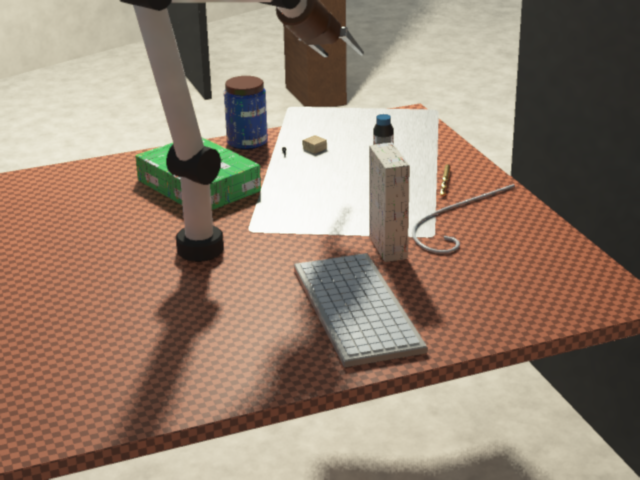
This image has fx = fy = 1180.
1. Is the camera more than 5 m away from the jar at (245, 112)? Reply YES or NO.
NO
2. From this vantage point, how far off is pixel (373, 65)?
Pixel (373, 65) sits about 4.80 m away.
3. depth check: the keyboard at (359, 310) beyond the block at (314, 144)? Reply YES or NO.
NO
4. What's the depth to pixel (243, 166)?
It's 2.23 m away.
